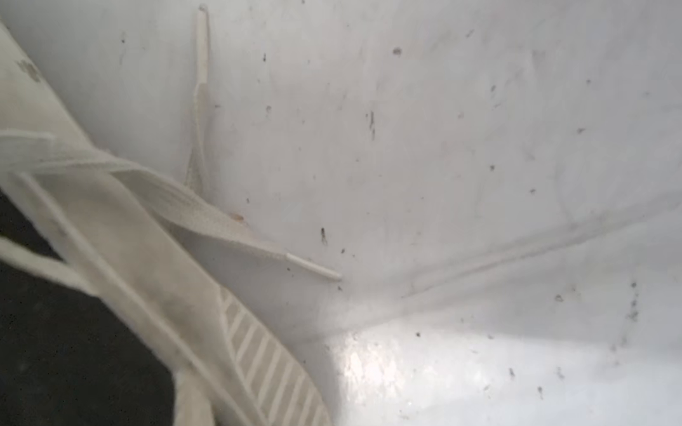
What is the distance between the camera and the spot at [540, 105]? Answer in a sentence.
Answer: The spot at [540, 105] lies at roughly 4.5 in from the camera.
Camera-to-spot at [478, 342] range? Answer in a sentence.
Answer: In this image, the depth of the spot at [478, 342] is roughly 5.0 in.
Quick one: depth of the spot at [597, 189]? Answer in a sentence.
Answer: The spot at [597, 189] has a depth from the camera of 4.7 in.
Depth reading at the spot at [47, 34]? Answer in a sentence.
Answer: Along the camera's viewing axis, the spot at [47, 34] is 4.6 in out.
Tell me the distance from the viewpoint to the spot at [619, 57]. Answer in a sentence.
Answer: The distance between the lens and the spot at [619, 57] is 4.4 in.
